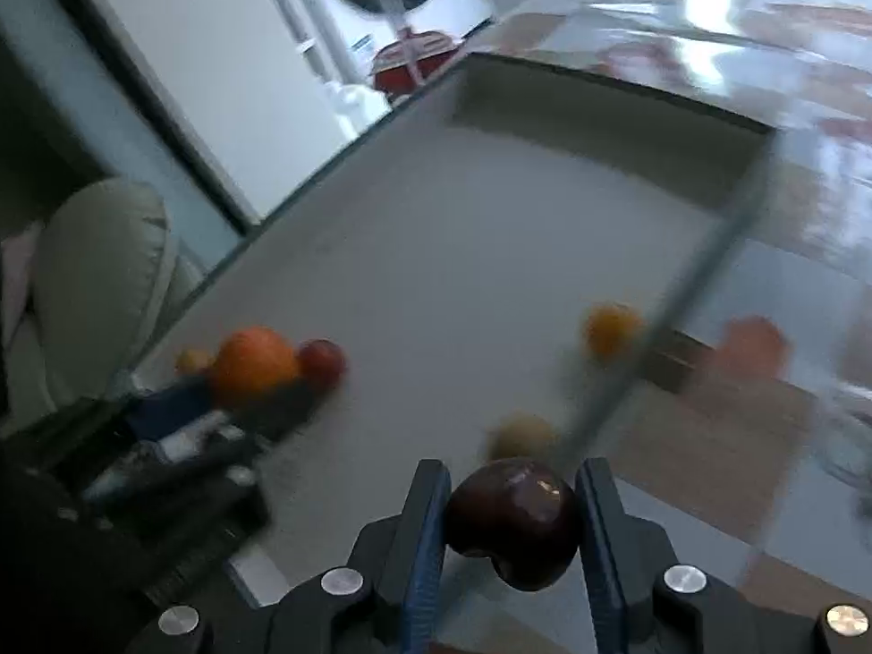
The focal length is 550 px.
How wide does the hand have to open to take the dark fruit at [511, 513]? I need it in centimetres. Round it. 3
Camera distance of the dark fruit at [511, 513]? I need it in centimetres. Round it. 10
